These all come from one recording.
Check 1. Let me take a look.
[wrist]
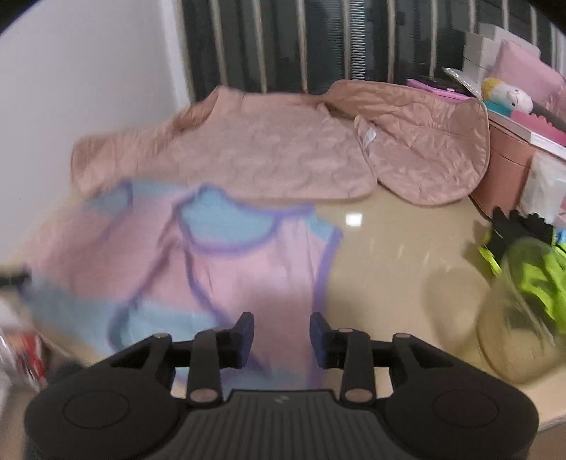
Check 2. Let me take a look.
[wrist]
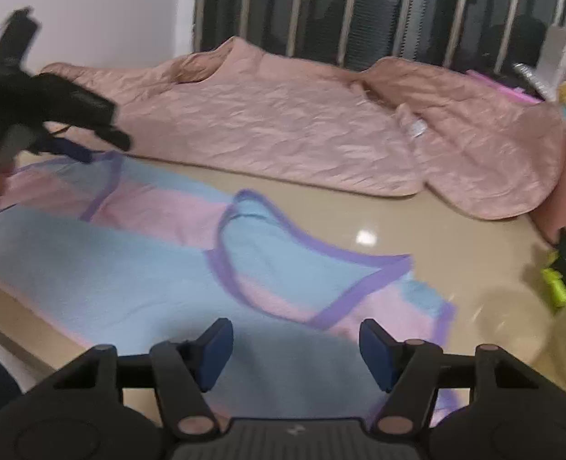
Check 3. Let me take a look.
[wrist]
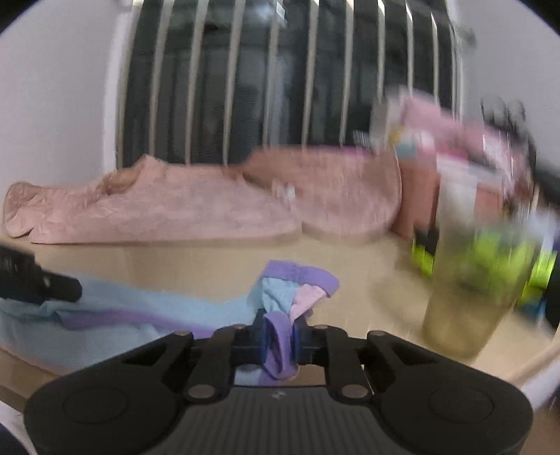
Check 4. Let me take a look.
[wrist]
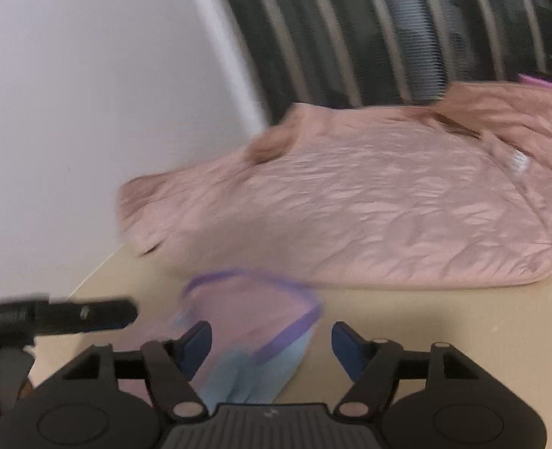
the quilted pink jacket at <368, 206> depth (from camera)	32.4 cm
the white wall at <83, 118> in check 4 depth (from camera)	44.3 cm
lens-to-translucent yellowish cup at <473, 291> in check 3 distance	13.8 cm
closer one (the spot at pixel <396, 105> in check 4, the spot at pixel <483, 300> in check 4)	the spot at pixel <483, 300> in check 4
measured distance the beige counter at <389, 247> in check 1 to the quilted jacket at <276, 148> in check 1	29.8 cm
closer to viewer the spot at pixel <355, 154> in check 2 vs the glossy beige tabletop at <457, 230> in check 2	the glossy beige tabletop at <457, 230> in check 2
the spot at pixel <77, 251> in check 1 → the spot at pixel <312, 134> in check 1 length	48.9 cm
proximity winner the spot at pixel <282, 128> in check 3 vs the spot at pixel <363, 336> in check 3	the spot at pixel <363, 336> in check 3
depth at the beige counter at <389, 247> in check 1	26.7 cm
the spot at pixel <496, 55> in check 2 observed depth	63.0 cm
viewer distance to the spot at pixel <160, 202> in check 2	30.8 cm
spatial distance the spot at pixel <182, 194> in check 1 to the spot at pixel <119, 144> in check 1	44.0 cm
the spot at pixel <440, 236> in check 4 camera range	23.7 cm
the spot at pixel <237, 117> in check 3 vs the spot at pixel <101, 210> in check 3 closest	the spot at pixel <101, 210> in check 3
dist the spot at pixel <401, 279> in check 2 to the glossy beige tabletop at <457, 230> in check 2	12.7 cm
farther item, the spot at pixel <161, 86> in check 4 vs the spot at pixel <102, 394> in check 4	the spot at pixel <161, 86> in check 4
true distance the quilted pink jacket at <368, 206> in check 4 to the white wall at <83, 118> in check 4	54.1 cm
